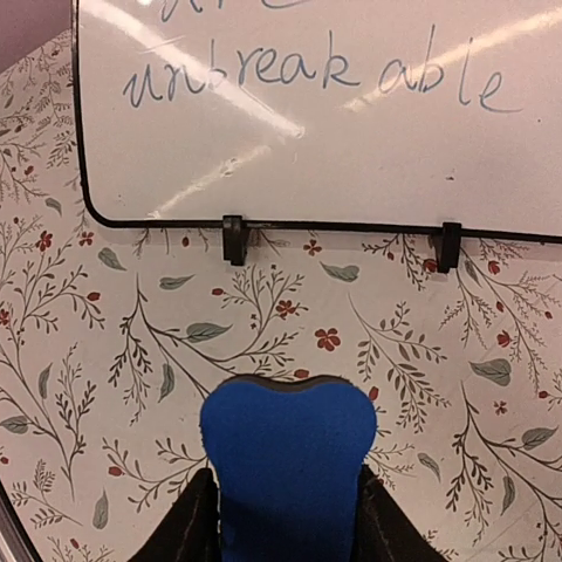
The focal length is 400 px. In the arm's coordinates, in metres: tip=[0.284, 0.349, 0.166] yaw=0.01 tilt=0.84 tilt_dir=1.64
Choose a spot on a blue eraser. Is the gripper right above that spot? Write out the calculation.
Blue eraser: at (287, 458)
Going straight down, the gripper lands at: (282, 483)
Error right in the image ≈ 0.003 m
Error up in the image ≈ 0.008 m
Image right, in the arm's axes = (cos(yaw), sin(yaw)) = (cos(0.01), sin(0.01)) = (1.000, 0.010)
Image up, in the arm's axes = (-sin(yaw), cos(yaw)) = (-0.010, 1.000)
Move = error right × image right + error up × image up = 0.003 × (1.000, 0.010) + 0.008 × (-0.010, 1.000) = (0.003, 0.008) m
New position = tip + move = (0.284, 0.349) + (0.003, 0.008) = (0.287, 0.357) m
Length of the move = √(0.003² + 0.008²) = 0.009 m
Lined up (within 0.02 m)? 0.009 < 0.02, so yes
